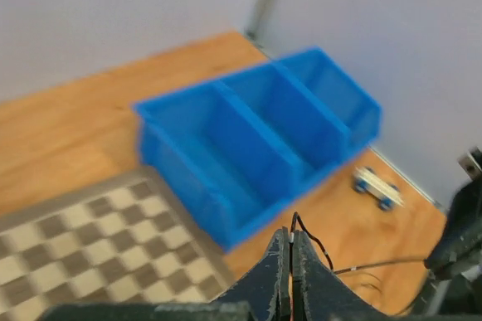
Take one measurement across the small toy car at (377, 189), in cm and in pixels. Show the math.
True size ≈ 11.1 cm
Opposite edges: (354, 173), (397, 204)
Size in pixels = √((397 - 354)² + (204 - 173)²) = 53 px
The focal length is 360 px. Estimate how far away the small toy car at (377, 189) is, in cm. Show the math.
Depth = focal length × true size / size in pixels = 360 × 11.1 / 53 = 75.4 cm
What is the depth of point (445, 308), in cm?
64.3
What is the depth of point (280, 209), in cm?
58.1
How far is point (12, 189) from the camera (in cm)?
48.0
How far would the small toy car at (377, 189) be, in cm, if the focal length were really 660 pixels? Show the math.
Depth = focal length × true size / size in pixels = 660 × 11.1 / 53 = 138.2 cm
